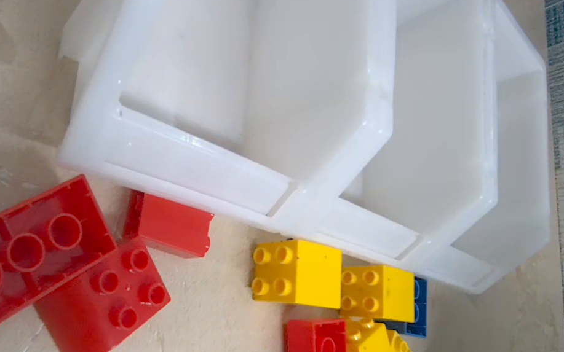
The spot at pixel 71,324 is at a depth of fourteen centimetres.
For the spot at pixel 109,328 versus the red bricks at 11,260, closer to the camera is the red bricks at 11,260.
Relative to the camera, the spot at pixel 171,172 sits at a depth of sixteen centimetres.
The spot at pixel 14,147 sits fifteen centimetres from the camera.
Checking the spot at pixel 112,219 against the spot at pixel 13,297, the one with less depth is the spot at pixel 13,297.
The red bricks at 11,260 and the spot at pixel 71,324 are four centimetres apart.
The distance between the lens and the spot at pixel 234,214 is nineteen centimetres.
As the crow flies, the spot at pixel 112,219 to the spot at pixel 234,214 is six centimetres.
